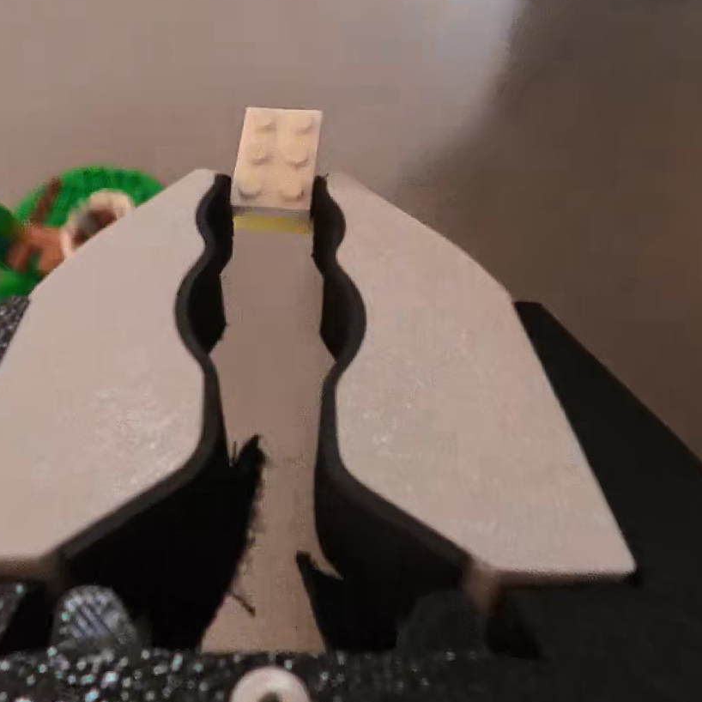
Give me the range from the camera to the small white brick at (277, 164). Answer: 13.2 centimeters.
which of pixel (415, 485) and pixel (225, 197) does the camera see from farther away Answer: Pixel (225, 197).
Check: pixel (306, 165) nearer than 20 centimeters to camera? Answer yes or no. Answer: Yes.
What's the as-the-crow-flies distance from the small white brick at (277, 164) to pixel (306, 165)? Answer: 0.6 centimeters.
